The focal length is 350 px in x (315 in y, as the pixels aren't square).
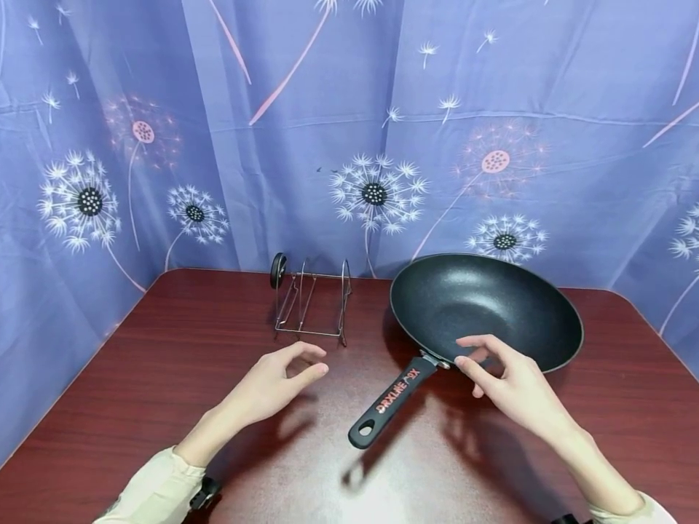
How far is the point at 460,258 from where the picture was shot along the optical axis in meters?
0.72

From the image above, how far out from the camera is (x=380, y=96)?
0.51 m

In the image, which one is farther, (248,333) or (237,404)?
(248,333)

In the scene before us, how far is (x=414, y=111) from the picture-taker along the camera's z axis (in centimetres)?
52.1

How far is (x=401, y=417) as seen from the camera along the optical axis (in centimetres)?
51.6

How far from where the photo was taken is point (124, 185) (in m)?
0.64

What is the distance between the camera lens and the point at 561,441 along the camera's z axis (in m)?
0.34

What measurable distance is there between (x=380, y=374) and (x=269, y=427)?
19.5 centimetres

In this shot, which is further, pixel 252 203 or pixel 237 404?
pixel 252 203

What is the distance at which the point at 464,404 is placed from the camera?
0.53 m

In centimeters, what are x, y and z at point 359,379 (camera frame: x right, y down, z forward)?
(1.6, 21.3, 56.4)

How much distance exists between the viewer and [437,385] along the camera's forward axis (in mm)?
553

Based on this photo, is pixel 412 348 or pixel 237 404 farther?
pixel 412 348

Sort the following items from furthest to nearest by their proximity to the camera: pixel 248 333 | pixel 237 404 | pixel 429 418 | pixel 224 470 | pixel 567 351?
pixel 248 333, pixel 567 351, pixel 429 418, pixel 224 470, pixel 237 404

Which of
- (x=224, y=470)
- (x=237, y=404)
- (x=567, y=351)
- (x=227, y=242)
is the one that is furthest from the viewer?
(x=227, y=242)

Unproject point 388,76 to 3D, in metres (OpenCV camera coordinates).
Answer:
(0.055, -0.291, 0.491)

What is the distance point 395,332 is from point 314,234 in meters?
0.27

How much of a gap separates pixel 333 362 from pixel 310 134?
1.388 ft

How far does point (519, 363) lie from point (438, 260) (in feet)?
1.17

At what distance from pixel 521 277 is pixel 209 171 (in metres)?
0.63

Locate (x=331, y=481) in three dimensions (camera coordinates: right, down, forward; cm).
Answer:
(-2.3, 30.8, 43.7)

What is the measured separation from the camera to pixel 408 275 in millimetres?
714

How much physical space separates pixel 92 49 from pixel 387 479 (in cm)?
79.8
